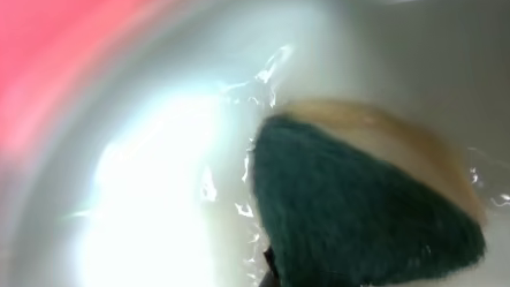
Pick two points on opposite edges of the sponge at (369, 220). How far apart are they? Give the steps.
Actual size ≈ 4.2 cm
Opposite edges: (357, 103), (376, 285)
Apparent size = √((376 - 357)² + (285 - 103)²) = 183 px
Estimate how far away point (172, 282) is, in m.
0.091
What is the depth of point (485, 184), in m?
0.096
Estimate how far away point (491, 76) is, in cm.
8.2
